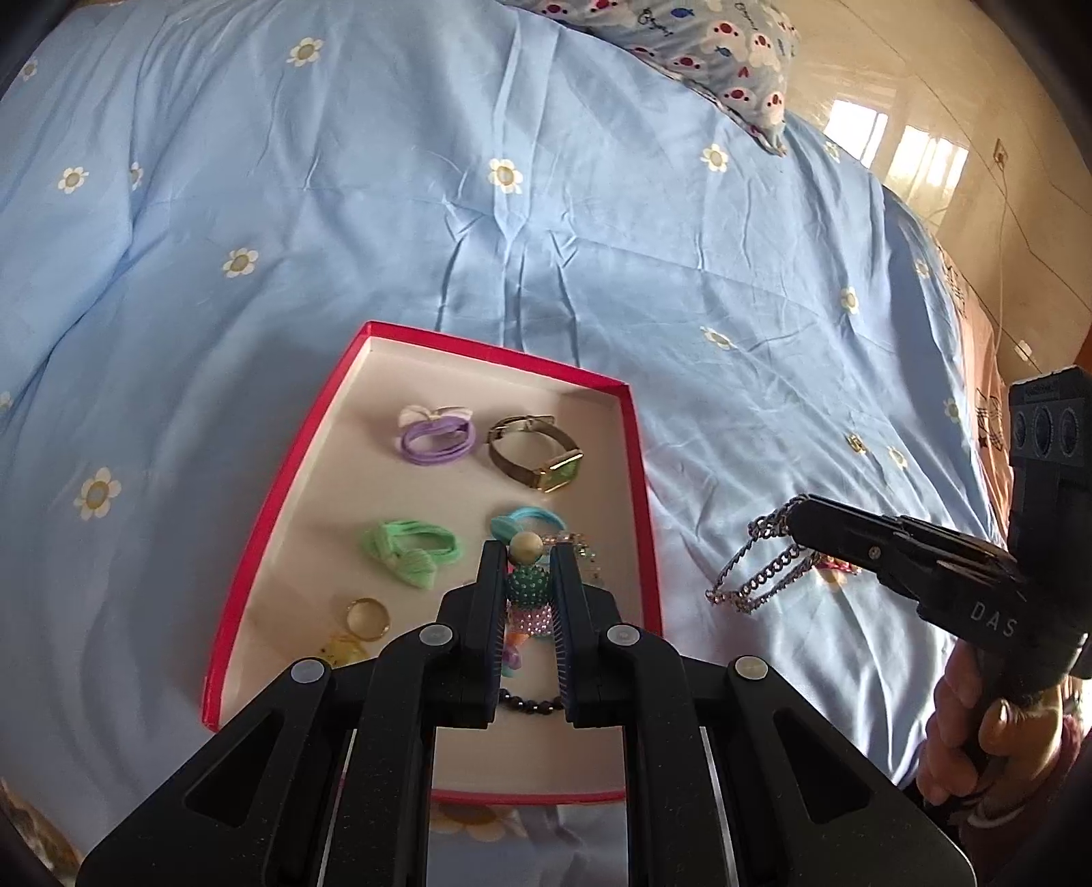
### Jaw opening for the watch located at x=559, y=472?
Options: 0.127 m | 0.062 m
0.062 m

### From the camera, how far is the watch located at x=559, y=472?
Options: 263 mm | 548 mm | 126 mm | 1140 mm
263 mm

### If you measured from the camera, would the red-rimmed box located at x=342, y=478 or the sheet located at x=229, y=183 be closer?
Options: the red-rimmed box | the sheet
the red-rimmed box

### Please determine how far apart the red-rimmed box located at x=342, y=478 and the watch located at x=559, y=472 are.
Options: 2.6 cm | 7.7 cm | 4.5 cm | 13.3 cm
13.3 cm

